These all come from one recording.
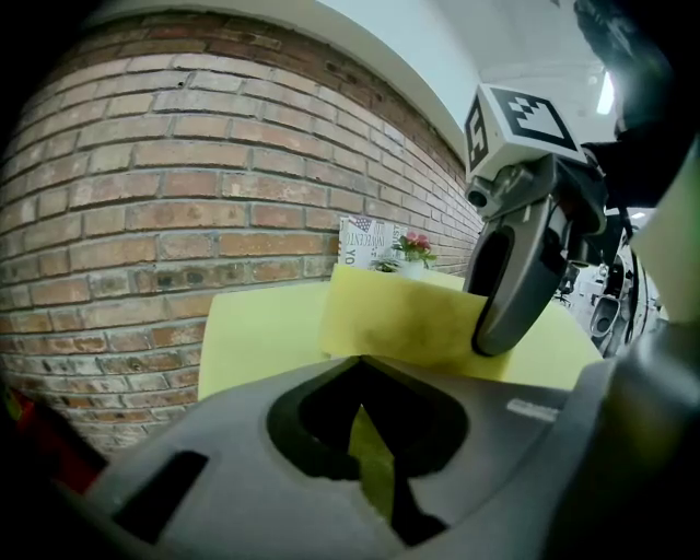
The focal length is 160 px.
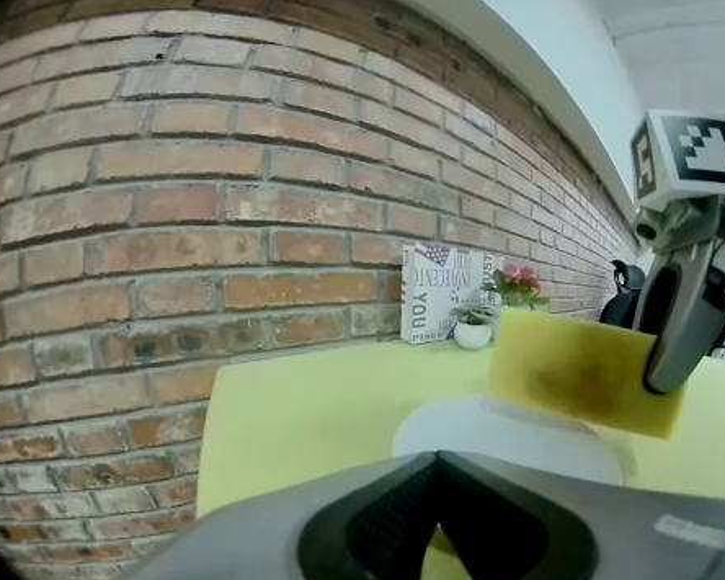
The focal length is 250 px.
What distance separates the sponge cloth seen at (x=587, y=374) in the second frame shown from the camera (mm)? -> 113
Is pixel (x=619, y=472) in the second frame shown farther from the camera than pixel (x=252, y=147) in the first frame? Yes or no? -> no
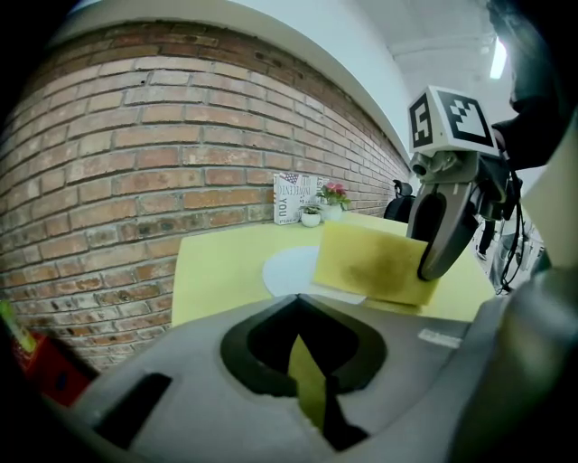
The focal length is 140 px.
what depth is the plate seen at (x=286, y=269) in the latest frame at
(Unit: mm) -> 197
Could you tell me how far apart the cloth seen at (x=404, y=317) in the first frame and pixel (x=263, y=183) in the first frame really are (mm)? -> 359
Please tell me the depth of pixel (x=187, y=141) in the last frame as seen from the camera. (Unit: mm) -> 263
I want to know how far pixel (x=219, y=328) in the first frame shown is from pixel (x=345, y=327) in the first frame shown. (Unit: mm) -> 181
